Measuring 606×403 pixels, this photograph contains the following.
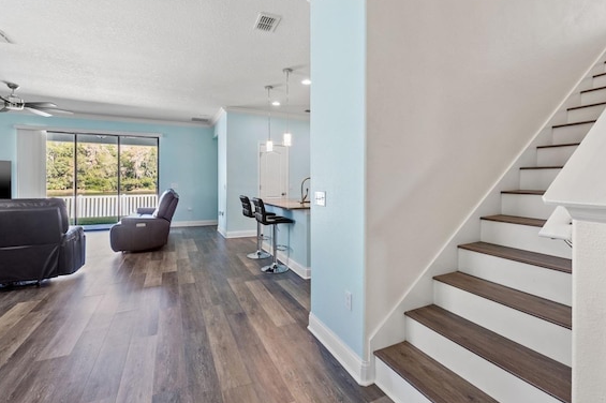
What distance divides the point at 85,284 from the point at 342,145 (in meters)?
3.63

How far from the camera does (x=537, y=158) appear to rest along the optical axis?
235 cm

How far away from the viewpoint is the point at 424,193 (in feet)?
6.29

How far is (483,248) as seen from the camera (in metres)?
1.95

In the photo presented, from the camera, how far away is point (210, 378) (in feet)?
6.24

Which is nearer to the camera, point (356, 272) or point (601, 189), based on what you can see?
point (601, 189)

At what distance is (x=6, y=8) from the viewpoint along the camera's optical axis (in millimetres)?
2804

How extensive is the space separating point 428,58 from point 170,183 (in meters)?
7.54

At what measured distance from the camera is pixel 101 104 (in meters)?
6.40

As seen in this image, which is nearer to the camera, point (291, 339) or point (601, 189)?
point (601, 189)

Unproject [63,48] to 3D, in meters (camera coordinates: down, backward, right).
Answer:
(-1.88, -3.69, -2.92)

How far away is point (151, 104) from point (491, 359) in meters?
7.02

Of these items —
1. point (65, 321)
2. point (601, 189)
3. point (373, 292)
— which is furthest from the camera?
point (65, 321)

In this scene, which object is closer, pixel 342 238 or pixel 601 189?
pixel 601 189

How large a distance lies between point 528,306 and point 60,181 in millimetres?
9391

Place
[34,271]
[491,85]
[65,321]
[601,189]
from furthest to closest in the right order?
[34,271]
[65,321]
[491,85]
[601,189]

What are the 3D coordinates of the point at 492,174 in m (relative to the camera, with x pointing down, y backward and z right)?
(-0.21, -2.21, 1.48)

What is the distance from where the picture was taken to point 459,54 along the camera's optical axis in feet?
6.52

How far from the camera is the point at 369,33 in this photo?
5.61 ft

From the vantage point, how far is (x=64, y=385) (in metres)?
1.88

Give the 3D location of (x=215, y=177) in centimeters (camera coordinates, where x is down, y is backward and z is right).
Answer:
(-70, -852, -250)

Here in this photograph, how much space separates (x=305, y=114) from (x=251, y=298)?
16.8ft

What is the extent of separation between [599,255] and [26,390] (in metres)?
2.84
